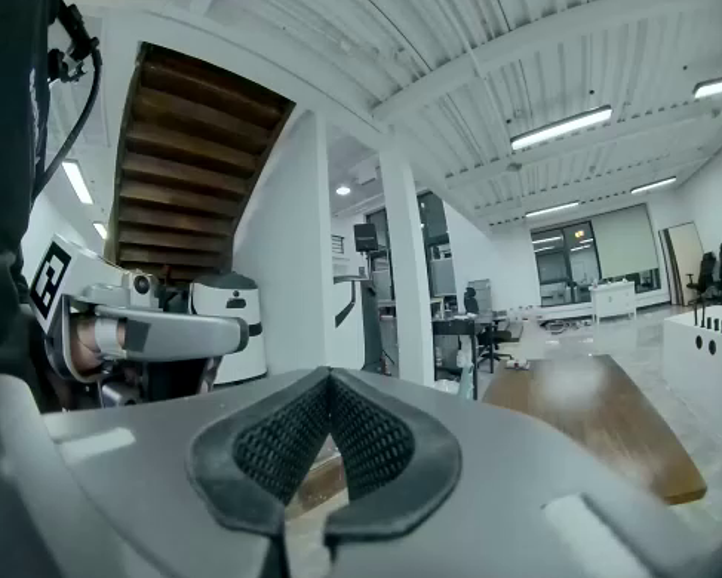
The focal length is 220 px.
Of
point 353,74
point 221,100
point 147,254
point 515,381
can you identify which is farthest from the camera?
point 147,254

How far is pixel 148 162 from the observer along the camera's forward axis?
1148 mm

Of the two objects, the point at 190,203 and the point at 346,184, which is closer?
the point at 190,203

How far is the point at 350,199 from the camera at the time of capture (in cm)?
737.4

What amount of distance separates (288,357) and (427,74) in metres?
2.50

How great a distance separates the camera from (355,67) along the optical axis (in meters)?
1.22

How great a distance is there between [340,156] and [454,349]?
518.7cm

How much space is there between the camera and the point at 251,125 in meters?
1.41

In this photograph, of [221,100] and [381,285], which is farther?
[381,285]

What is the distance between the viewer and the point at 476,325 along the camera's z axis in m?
2.11

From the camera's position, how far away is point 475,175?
286.0 centimetres

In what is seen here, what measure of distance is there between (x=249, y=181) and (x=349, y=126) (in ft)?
3.46

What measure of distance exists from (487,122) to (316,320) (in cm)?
261.3

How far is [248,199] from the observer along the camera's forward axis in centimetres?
188.8

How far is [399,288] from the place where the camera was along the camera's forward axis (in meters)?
1.96

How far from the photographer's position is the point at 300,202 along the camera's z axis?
60.53 inches

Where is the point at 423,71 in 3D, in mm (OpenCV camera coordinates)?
(562, -1694, 1283)

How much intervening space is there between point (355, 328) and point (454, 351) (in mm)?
1567

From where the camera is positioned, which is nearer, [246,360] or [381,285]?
[246,360]

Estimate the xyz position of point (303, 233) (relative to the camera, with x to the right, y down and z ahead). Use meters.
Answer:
(-0.406, -0.390, 1.504)

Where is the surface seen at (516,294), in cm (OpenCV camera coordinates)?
(397.6, 23.0, 527.5)

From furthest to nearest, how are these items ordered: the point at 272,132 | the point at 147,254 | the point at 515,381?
the point at 147,254 → the point at 272,132 → the point at 515,381

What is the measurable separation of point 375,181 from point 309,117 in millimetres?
5438
